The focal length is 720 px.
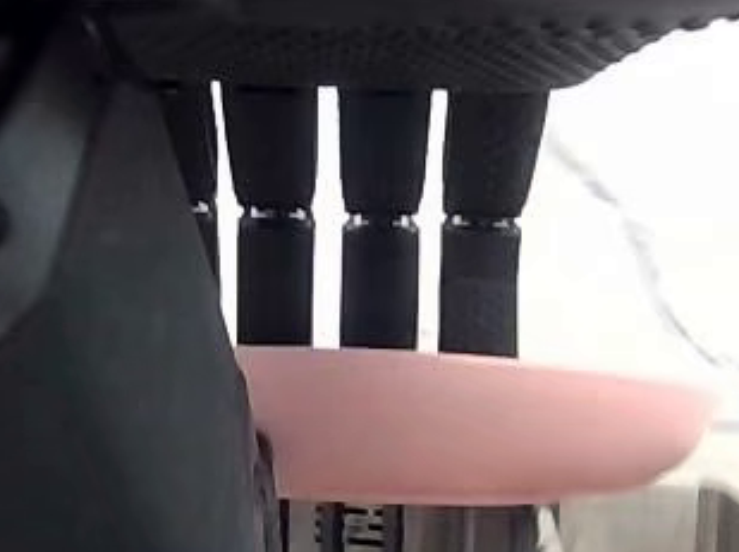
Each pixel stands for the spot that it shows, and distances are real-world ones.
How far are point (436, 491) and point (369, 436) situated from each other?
1.3 cm

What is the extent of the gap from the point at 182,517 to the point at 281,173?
0.282 feet

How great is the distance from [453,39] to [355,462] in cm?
6.0

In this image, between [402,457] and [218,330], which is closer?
[218,330]

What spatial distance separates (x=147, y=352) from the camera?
0.060 m

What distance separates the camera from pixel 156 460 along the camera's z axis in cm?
6.2

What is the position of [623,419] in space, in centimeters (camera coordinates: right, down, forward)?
(3.9, 2.2, 11.2)

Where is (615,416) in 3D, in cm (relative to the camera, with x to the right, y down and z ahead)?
(3.8, 2.1, 11.1)

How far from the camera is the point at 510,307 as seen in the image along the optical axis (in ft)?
0.451

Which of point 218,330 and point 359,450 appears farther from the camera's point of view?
point 359,450

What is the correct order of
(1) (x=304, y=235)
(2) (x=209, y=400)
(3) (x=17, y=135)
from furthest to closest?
(1) (x=304, y=235), (2) (x=209, y=400), (3) (x=17, y=135)

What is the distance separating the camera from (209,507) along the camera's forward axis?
0.232ft

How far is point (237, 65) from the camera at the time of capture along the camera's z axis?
7.4 centimetres

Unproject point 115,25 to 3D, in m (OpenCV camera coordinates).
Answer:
(-0.021, -0.021, 0.060)

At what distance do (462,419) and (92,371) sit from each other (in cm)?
6.2

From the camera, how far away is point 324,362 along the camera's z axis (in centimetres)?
10.3

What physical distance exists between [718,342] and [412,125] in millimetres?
424

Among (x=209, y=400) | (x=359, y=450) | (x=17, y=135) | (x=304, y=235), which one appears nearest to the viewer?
(x=17, y=135)

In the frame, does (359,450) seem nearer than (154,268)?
No

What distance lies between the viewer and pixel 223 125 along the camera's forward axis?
0.440ft

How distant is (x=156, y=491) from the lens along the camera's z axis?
63mm

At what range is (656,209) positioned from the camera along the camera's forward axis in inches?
19.36
